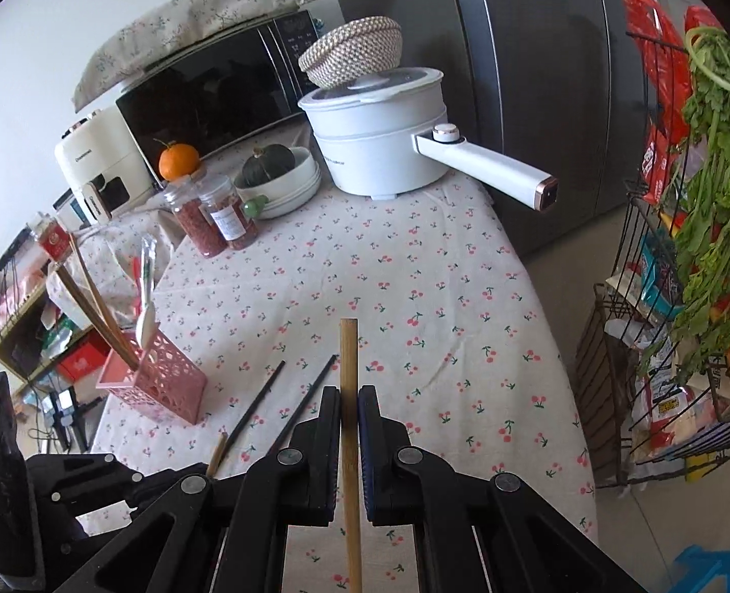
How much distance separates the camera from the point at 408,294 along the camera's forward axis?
348 millimetres

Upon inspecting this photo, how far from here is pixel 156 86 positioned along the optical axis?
42.5cm

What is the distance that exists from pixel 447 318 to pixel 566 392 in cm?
14.2

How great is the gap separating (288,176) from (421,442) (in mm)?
433

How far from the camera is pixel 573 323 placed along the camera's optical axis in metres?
0.578

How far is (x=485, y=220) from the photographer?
401mm

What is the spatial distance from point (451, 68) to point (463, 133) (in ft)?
0.450

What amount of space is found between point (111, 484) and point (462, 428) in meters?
0.261

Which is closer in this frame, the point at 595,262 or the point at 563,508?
the point at 563,508

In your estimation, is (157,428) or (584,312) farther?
(584,312)

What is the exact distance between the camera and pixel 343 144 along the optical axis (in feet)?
1.386

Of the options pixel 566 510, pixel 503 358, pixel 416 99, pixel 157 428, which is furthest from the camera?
pixel 416 99

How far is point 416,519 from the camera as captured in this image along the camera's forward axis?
0.060m

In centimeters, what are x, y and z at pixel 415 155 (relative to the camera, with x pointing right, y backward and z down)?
(7.5, -42.2, -20.7)

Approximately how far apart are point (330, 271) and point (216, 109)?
1.532ft

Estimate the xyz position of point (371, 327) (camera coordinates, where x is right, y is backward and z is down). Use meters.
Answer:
(0.007, -0.330, 0.032)

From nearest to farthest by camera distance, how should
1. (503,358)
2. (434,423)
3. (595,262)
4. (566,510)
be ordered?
(566,510) < (434,423) < (503,358) < (595,262)

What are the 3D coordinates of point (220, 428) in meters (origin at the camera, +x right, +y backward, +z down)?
(-0.149, -0.281, 0.136)

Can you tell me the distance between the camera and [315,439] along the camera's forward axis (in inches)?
3.34

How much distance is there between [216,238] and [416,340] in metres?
0.387

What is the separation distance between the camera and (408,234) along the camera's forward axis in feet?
1.380

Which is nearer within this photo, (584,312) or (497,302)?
(497,302)

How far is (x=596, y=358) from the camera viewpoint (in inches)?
15.10
